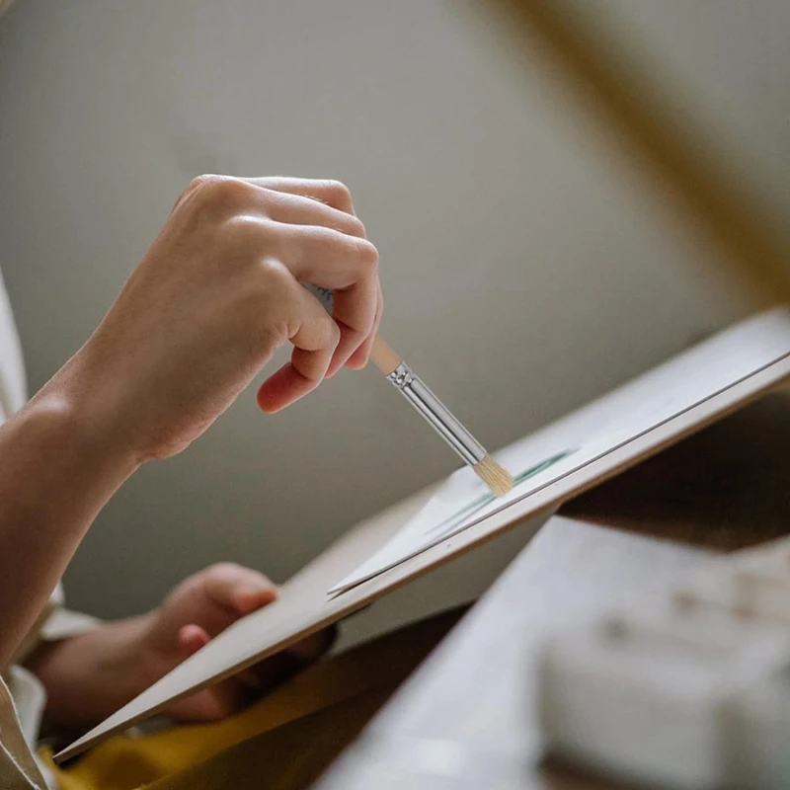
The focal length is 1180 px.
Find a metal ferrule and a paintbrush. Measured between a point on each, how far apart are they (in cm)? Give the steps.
Metal ferrule: at (436, 414), depth: about 38.3 cm
Paintbrush: at (431, 407), depth: about 38.3 cm
Offset in the image plane: about 0.3 cm
Depth offset = 38.3 - 38.3 = 0.0 cm
Straight-line distance = sqrt(offset in the image plane^2 + depth offset^2) = sqrt(0.3^2 + 0.0^2) = 0.3 cm
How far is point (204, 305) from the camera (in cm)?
30.5
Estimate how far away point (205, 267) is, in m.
0.31
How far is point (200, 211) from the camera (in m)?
0.32
